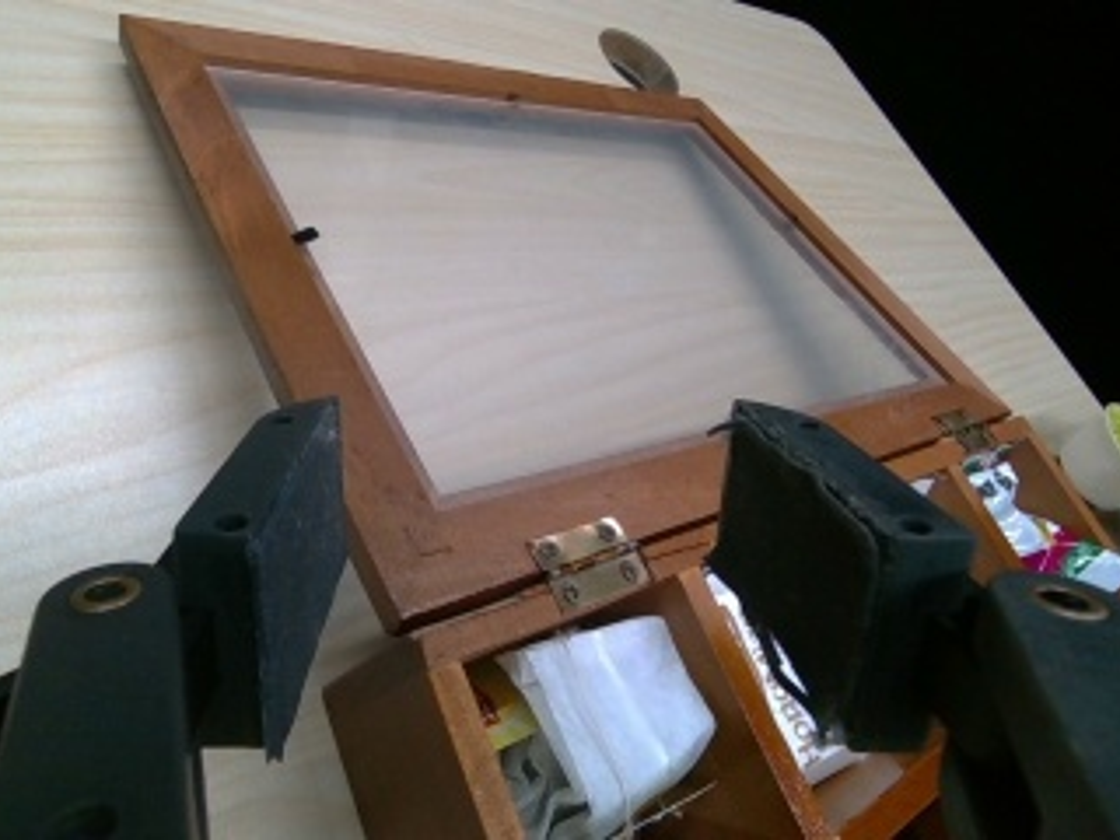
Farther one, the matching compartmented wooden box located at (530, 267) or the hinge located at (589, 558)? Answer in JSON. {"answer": "matching compartmented wooden box"}
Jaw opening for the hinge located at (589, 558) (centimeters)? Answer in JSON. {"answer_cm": 1.6}
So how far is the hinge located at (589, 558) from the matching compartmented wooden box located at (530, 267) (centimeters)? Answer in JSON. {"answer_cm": 14.0}
